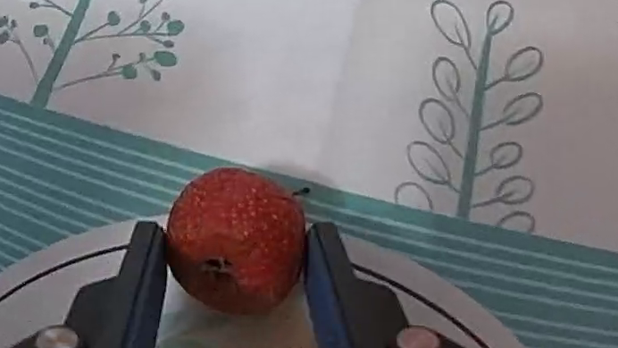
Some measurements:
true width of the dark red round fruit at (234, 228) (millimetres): 29
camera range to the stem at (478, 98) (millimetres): 143
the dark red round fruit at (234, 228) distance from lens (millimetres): 110
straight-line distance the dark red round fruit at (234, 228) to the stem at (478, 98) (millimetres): 80
